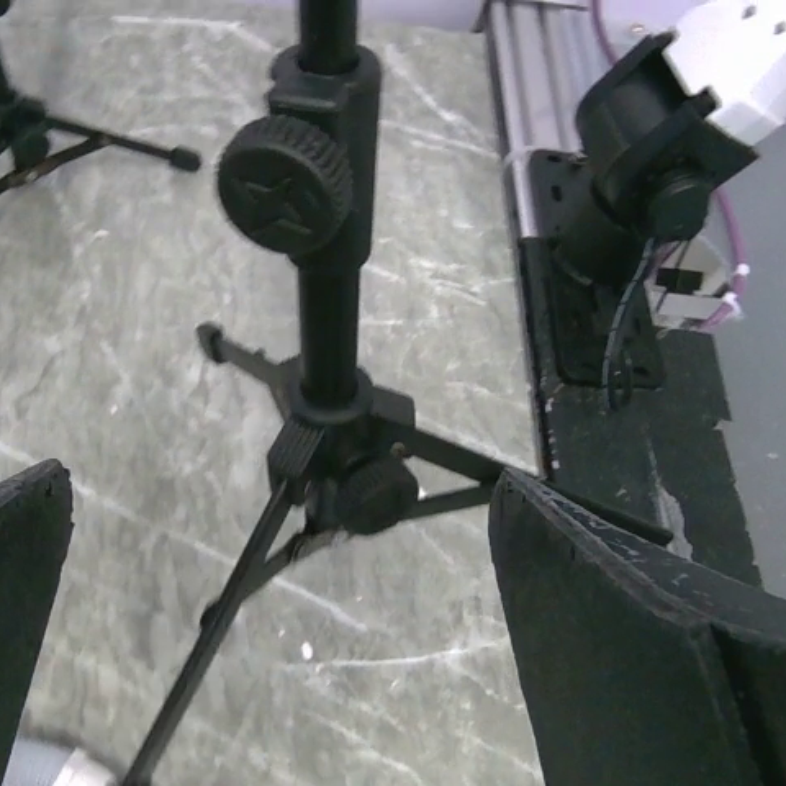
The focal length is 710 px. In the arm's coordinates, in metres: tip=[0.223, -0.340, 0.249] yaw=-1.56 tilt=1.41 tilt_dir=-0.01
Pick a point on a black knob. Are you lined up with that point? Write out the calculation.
Black knob: pixel (284, 164)
Where the gripper would land if lowered vertically: (257, 663)
Error right in the image ≈ -0.003 m
Error up in the image ≈ 0.028 m
Image right, in the arm's axes = (cos(yaw), sin(yaw)) = (cos(-1.56), sin(-1.56)) = (0.011, -1.000)
Image up, in the arm's axes = (-sin(yaw), cos(yaw)) = (1.000, 0.011)
Move = error right × image right + error up × image up = -0.003 × (0.011, -1.000) + 0.028 × (1.000, 0.011) = (0.028, 0.003) m
Goal = tip + move = (0.223, -0.340) + (0.028, 0.003) = (0.251, -0.337) m
Distance to move = √(0.028² + 0.003²) = 0.028 m
Lined up (within 0.02 m)? 0.028 ≥ 0.02, so no
